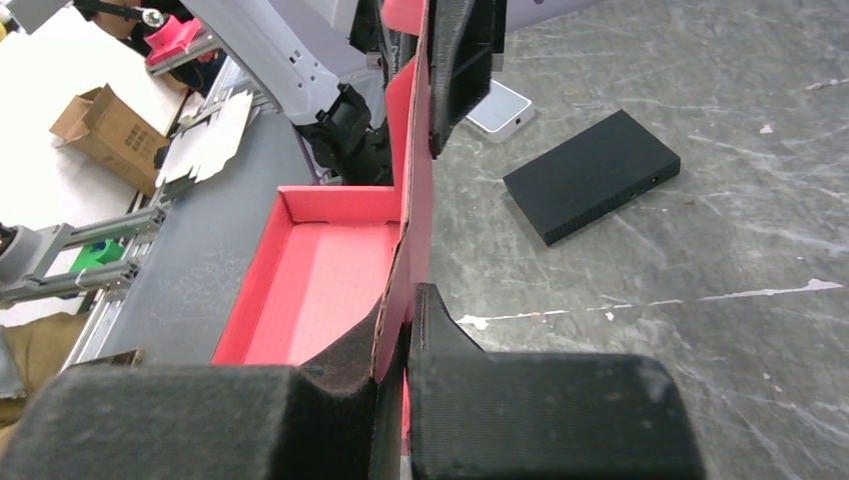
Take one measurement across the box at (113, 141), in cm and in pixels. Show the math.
Actual span ≈ 35.0 cm
Edge pixels: (100, 163), (132, 110)
Span in pixels = √((132 - 100)² + (163 - 110)²) = 62 px
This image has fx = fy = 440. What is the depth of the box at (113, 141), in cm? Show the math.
Distance = focal length × actual span / span in pixels = 440 × 35.0 / 62 = 248.4 cm
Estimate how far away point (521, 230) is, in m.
0.50
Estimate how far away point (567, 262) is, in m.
0.45
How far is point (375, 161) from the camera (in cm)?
59.5
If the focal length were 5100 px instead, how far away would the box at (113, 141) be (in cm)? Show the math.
Distance = focal length × actual span / span in pixels = 5100 × 35.0 / 62 = 2879.0 cm
